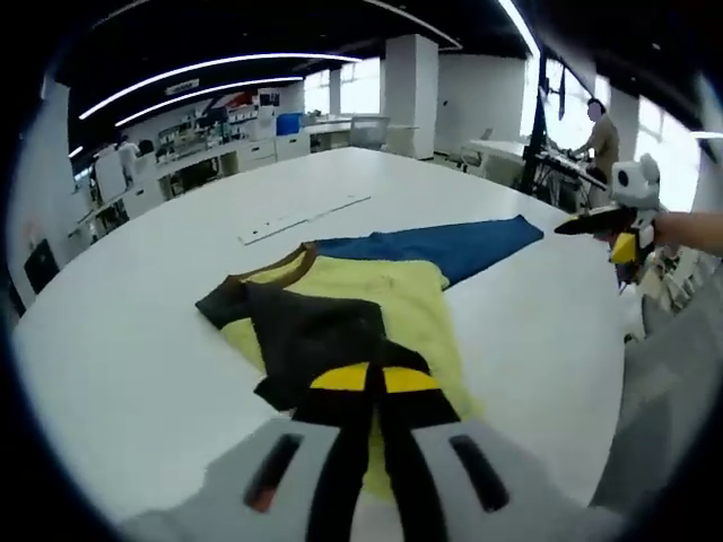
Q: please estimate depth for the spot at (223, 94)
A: 423.3 cm.
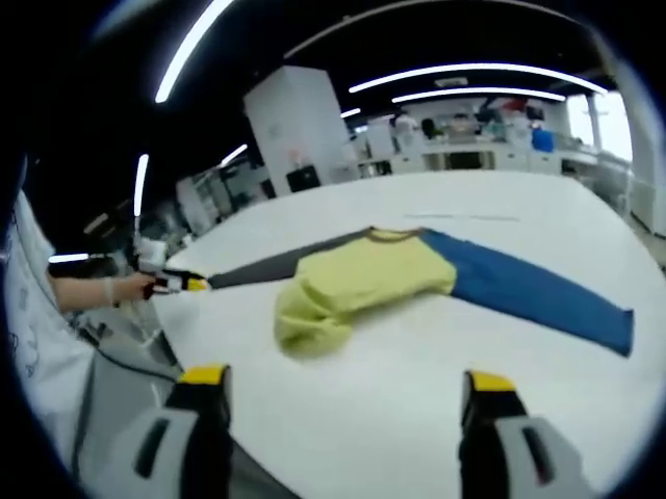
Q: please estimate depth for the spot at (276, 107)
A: 231.1 cm.
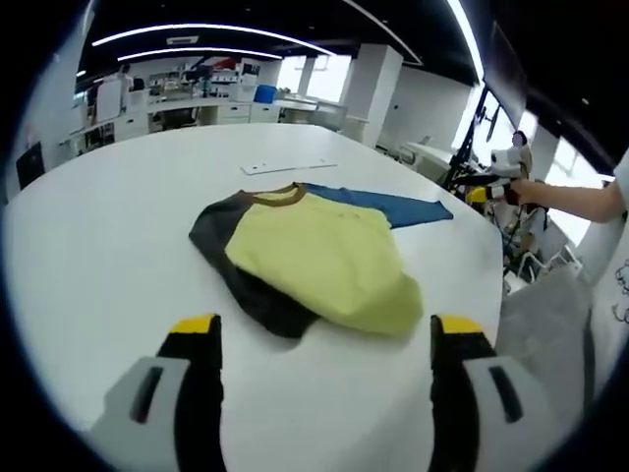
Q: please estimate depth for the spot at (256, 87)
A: 198.9 cm.
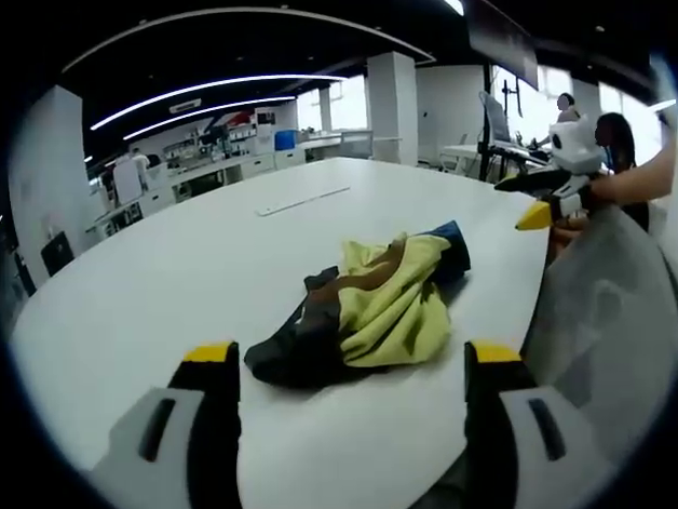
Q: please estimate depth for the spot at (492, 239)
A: 36.3 cm.
